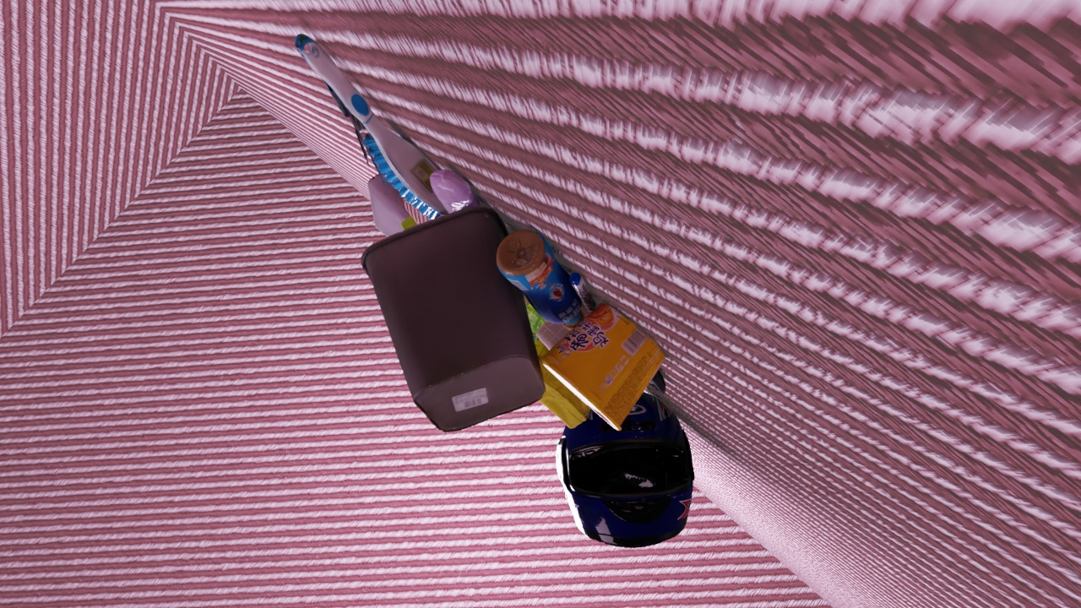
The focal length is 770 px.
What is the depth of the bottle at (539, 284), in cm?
98.6
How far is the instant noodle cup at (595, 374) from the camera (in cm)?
97.5
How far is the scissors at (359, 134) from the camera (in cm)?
111.9
